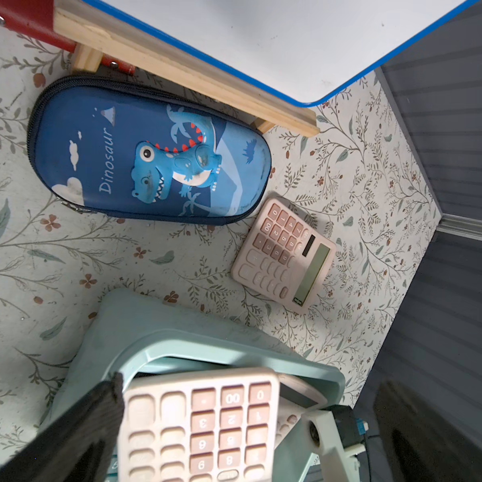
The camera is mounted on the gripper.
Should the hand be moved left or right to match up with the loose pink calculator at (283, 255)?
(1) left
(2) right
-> (2)
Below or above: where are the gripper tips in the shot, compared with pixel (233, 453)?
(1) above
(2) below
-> (1)
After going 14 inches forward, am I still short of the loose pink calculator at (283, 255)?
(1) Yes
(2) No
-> (2)
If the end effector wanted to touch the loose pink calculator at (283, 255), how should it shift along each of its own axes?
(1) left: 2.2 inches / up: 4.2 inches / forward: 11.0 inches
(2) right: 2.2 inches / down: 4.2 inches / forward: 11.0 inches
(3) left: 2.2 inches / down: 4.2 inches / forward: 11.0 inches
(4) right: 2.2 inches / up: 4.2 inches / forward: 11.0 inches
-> (2)
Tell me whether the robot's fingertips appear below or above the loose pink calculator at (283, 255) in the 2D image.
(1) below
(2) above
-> (1)
